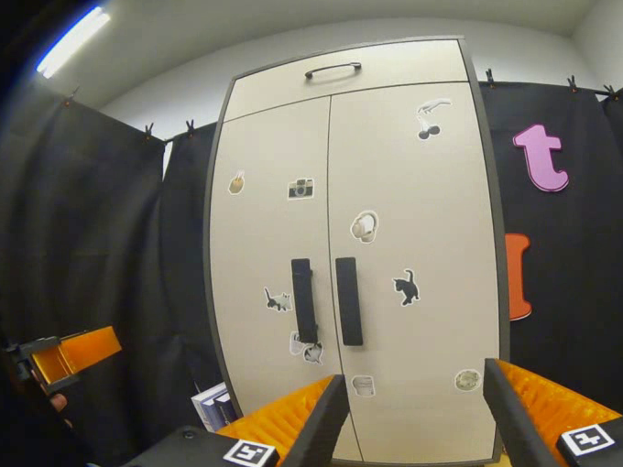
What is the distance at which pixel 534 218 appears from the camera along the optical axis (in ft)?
2.401

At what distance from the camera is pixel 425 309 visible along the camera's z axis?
40.8 centimetres

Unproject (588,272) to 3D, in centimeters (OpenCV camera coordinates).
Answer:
(87.6, 13.9, 62.5)

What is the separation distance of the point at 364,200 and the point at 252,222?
0.218 metres

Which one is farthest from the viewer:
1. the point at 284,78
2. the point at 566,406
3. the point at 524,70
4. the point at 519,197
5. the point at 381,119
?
the point at 524,70

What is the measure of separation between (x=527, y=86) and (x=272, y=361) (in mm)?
1326

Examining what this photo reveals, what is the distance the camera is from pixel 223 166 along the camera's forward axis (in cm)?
60.4

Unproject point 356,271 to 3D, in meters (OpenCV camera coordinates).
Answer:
(0.071, 0.069, 0.459)

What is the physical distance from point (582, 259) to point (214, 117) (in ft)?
6.636

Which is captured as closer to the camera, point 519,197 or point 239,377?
point 239,377

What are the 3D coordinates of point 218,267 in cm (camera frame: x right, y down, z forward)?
(-19.3, 7.4, 57.6)

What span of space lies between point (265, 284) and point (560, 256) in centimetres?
87.6

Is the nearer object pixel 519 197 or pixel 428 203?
pixel 428 203

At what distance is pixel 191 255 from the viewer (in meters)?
1.204

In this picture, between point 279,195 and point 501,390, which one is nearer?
point 501,390

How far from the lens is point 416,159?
17.43 inches

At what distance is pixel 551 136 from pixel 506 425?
3.626 feet

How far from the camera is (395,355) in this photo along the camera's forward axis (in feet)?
1.378

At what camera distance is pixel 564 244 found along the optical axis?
677 mm

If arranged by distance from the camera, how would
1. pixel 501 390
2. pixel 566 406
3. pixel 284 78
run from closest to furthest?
pixel 566 406 < pixel 501 390 < pixel 284 78

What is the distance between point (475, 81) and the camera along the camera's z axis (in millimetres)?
420

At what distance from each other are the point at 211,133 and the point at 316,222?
41.38 inches

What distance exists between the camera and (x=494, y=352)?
1.156 ft
